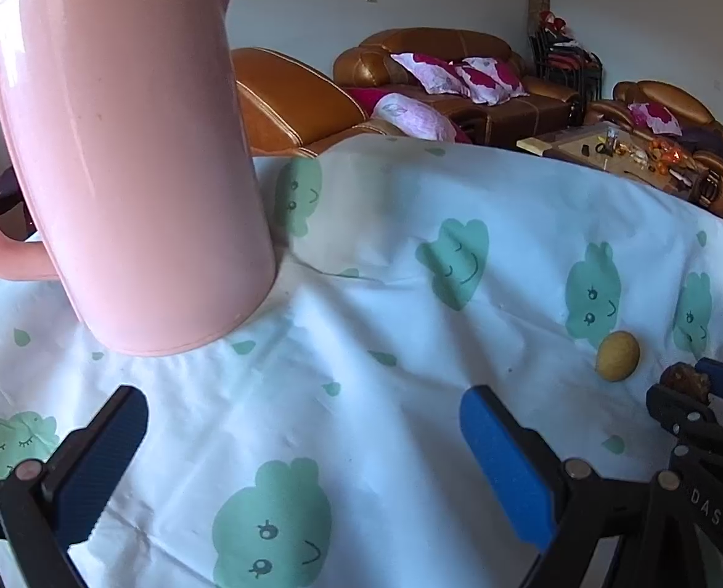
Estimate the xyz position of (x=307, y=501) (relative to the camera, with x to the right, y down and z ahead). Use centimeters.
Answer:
(-1.8, 8.0, 12.8)

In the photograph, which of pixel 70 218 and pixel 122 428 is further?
pixel 70 218

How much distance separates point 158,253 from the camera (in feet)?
0.52

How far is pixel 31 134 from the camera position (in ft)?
0.34

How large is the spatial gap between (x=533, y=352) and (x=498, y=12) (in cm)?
410.9

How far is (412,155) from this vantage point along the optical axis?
24.1cm

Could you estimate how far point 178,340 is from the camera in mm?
185

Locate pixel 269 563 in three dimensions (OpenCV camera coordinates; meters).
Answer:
(-0.029, 0.097, 0.107)

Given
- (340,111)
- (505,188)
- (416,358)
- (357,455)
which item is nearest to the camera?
(357,455)

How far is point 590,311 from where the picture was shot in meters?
0.20

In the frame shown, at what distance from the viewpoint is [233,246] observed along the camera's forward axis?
192 mm

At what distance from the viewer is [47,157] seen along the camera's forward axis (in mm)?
112

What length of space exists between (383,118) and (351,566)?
125.4cm

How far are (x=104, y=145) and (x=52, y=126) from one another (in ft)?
0.09

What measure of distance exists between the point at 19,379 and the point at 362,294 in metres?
0.22

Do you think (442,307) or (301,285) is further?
(301,285)

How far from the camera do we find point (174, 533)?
0.11 metres

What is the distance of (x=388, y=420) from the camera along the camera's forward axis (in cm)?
15.1

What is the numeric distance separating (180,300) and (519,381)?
0.18 metres

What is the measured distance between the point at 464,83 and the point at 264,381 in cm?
247.5

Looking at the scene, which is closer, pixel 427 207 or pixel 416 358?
pixel 416 358

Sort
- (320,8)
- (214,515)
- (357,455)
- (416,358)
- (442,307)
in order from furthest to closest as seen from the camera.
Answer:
(320,8)
(442,307)
(416,358)
(357,455)
(214,515)

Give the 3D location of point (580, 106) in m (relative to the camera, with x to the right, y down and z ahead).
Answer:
(2.166, -1.709, 2.822)
